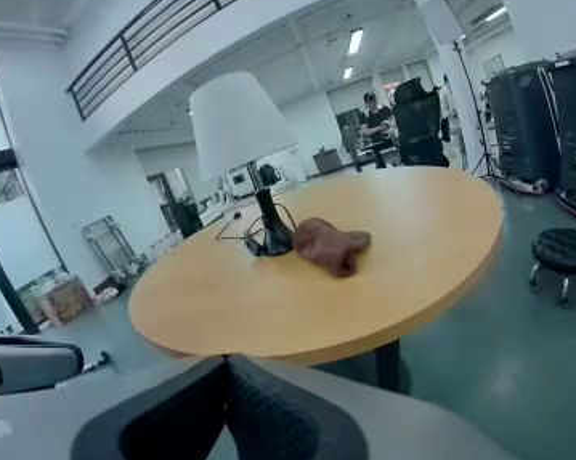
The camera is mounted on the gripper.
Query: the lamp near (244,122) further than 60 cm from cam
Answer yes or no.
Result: no
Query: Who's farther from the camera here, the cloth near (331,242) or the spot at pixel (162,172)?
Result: I think the spot at pixel (162,172).
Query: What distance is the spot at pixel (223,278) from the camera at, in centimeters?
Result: It's 45.9 cm away.
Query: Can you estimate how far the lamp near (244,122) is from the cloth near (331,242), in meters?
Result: That's roughly 0.241 m.
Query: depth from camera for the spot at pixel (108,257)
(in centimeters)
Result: About 305.4 cm from the camera.
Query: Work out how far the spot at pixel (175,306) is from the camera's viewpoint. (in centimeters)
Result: The camera is 39.4 cm from the spot at pixel (175,306).
